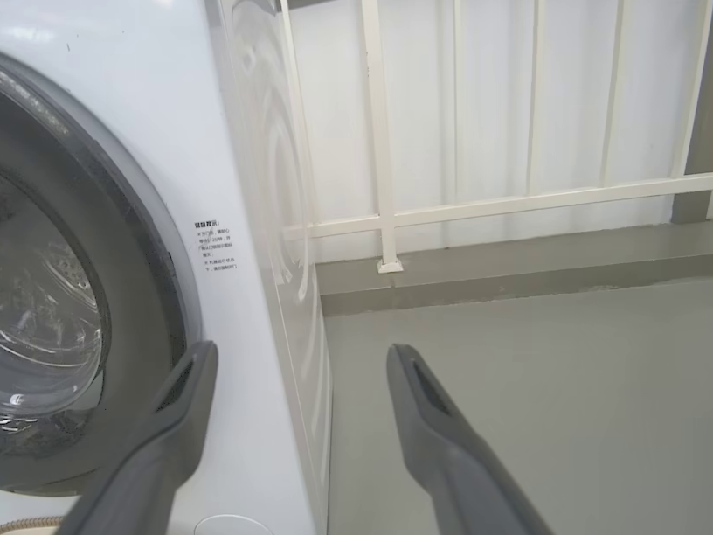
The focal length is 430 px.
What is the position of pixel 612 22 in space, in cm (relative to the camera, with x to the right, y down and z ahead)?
(56.5, -54.8, 106.8)

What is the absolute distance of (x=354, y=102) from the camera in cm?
109.6

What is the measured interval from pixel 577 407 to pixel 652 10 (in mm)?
880

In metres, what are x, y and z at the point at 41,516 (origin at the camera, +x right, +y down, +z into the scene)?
(-0.412, 0.329, 0.498)

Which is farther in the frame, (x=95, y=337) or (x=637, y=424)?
(x=637, y=424)

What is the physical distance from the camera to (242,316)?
1.278 feet

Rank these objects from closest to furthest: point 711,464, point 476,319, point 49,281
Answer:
point 49,281, point 711,464, point 476,319

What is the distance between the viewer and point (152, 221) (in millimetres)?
319

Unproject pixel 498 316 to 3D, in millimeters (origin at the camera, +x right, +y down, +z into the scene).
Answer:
(335, 120, 1110)

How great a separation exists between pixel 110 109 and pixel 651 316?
113.6 centimetres

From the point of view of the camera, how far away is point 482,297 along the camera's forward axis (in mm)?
1185

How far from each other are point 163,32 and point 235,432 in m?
0.372

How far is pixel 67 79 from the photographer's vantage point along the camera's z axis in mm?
307

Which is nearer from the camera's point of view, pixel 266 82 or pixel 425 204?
pixel 266 82

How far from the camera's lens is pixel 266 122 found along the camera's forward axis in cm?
46.6

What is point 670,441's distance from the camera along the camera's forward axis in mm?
721

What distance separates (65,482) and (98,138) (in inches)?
14.75

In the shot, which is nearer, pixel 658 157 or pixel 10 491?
pixel 10 491

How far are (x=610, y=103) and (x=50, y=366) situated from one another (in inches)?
50.12

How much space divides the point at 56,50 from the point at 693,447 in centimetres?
93.7

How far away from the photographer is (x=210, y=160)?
1.095ft

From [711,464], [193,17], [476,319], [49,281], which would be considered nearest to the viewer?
[193,17]

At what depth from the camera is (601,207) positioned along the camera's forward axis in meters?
1.309
